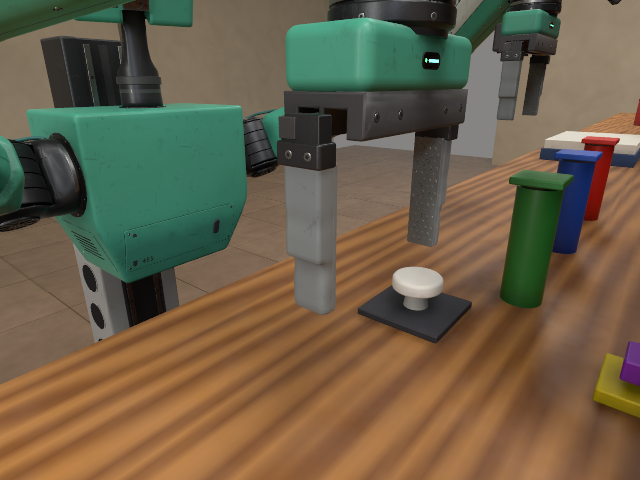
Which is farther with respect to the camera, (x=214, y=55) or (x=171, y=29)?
(x=214, y=55)

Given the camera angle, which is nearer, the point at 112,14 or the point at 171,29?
the point at 112,14

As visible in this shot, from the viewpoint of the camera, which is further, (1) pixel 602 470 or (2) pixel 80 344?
(2) pixel 80 344

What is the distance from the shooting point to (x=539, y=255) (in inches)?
17.21

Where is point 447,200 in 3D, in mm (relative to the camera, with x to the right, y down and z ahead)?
(268, -83, 886)

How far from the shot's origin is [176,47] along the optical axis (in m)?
5.874

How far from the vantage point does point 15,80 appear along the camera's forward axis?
4550 millimetres

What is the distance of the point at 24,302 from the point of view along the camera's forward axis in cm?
243.7

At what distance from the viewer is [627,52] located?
510.5 cm

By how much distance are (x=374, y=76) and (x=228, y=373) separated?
277 millimetres

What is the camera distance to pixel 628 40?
507.0 centimetres

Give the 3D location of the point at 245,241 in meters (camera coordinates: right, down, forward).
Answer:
(-0.595, 0.012, 3.368)

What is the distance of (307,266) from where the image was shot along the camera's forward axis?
204mm

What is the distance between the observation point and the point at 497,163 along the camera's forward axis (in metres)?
6.413

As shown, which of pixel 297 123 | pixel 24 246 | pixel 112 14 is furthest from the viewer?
pixel 24 246

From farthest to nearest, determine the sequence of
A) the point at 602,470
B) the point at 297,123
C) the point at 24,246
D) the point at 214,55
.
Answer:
1. the point at 214,55
2. the point at 24,246
3. the point at 602,470
4. the point at 297,123

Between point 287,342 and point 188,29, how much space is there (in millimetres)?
6603

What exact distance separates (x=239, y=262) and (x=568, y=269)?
2578 mm

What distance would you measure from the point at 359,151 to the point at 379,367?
7.751 metres

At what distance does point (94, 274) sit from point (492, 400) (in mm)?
868

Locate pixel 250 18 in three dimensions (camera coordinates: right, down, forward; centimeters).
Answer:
(-110.8, -353.3, 672.4)

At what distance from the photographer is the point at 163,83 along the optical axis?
19.160 feet

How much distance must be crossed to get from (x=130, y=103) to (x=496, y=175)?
0.893m
